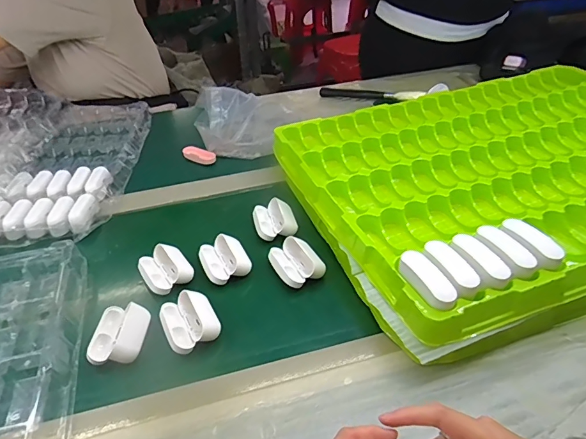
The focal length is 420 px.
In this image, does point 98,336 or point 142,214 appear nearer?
point 98,336

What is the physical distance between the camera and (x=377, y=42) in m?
1.080

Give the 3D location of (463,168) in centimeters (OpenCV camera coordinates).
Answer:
(23.4, -7.0, 58.8)

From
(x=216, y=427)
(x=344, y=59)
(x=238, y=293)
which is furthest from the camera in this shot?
(x=344, y=59)

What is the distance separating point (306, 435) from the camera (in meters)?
0.356

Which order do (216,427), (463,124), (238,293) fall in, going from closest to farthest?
(216,427)
(238,293)
(463,124)

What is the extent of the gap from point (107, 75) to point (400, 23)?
2.199 feet

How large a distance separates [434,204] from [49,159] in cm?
64.5

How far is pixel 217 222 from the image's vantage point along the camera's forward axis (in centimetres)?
59.1

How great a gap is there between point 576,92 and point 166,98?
0.836m

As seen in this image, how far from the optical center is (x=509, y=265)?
0.399m

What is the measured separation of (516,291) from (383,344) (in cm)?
13.1

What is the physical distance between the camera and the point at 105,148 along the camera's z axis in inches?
29.11

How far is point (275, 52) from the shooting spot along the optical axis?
252.6cm

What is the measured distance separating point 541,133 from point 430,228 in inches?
11.60

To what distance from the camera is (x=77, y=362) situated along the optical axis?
408 millimetres

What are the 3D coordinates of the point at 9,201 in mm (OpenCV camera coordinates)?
(-422, -26, 604)

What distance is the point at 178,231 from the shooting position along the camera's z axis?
590 millimetres

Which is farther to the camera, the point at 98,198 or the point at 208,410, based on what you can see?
the point at 98,198

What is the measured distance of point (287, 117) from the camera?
768 millimetres

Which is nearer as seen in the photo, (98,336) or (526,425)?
(526,425)

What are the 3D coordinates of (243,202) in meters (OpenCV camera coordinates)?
(-0.073, -0.025, 0.607)

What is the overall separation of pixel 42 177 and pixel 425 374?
0.612m
